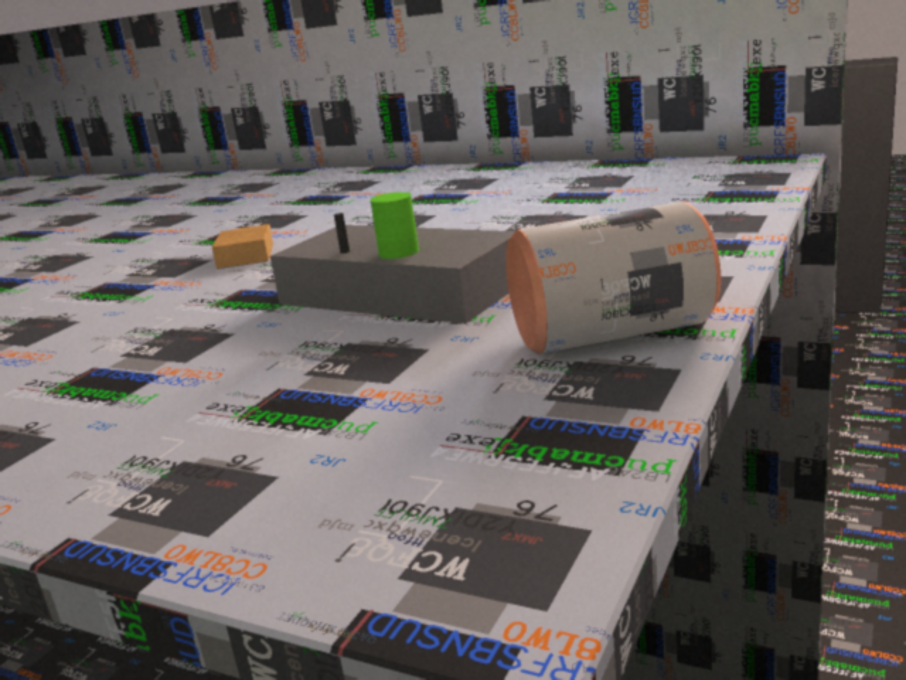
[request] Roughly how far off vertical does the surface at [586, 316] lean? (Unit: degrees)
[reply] 12
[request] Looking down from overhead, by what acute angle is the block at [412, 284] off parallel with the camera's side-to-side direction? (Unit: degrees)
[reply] 32
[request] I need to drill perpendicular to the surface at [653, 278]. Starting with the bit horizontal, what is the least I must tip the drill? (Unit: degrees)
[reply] 12
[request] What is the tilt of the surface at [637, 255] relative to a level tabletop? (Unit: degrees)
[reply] 56
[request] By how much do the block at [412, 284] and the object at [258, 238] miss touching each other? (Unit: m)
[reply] 0.10
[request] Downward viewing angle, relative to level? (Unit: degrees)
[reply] 22
